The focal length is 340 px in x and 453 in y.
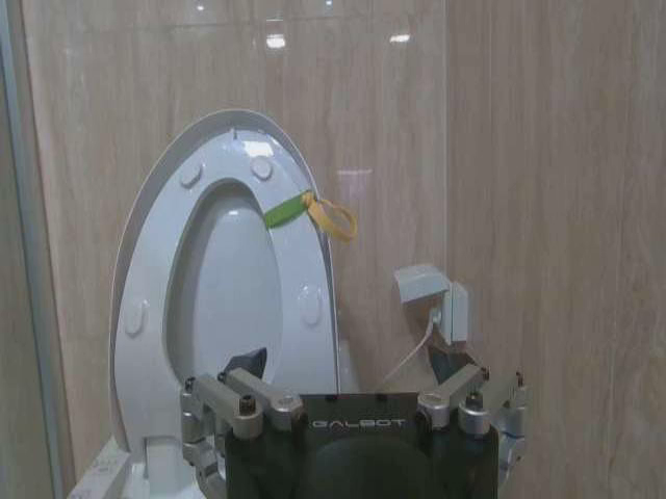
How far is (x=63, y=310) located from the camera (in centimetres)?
88.9

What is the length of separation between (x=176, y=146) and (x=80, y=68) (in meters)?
0.515

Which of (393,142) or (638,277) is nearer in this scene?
(638,277)

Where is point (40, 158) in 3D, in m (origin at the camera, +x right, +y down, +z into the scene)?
(-0.783, -0.193, 0.870)

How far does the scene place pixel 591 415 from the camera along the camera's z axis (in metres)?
0.394

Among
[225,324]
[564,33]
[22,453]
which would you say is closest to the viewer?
[564,33]

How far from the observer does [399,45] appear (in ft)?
2.836

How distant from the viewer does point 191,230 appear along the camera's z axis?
0.601 metres

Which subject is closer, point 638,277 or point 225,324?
point 638,277

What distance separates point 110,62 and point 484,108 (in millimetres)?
918

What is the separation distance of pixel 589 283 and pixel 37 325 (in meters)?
1.186

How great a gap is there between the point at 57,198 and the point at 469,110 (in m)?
1.048

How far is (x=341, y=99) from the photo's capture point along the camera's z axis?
0.867 meters

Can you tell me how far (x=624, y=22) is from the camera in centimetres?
34.5

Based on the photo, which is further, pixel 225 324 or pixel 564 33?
pixel 225 324

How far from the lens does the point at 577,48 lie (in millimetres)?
411

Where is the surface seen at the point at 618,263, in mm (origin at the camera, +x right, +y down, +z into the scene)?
(300, 6, 354)

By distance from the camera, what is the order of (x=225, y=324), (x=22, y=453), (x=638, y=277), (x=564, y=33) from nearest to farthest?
(x=638, y=277), (x=564, y=33), (x=225, y=324), (x=22, y=453)

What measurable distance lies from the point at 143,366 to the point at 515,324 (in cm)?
61.8

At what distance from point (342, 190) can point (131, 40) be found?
623 mm

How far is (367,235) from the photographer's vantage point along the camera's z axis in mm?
882

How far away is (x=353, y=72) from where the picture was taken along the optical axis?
2.838 ft

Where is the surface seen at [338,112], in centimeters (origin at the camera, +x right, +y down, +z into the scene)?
(0.4, -27.9, 86.8)
